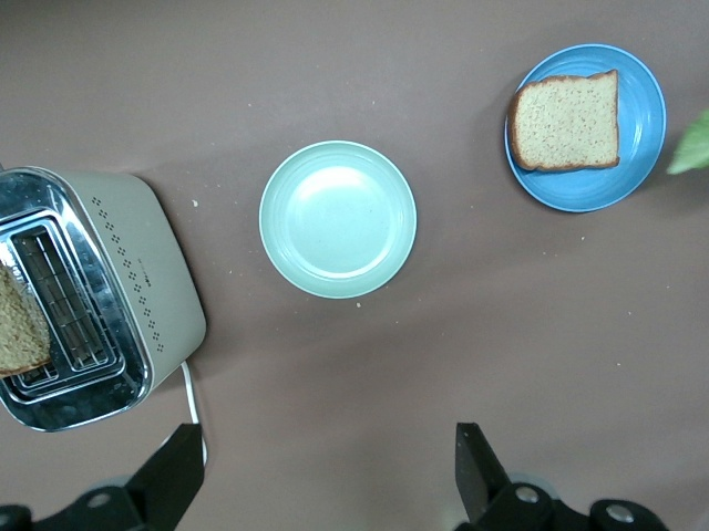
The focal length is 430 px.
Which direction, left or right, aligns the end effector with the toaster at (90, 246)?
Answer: left
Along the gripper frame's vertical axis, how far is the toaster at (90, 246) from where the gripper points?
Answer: 6.4 centimeters up
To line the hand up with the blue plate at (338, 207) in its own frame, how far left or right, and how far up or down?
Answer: 1.6 centimeters left, 10.9 centimeters up
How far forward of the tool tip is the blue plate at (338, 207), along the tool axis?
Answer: 40.4 centimeters
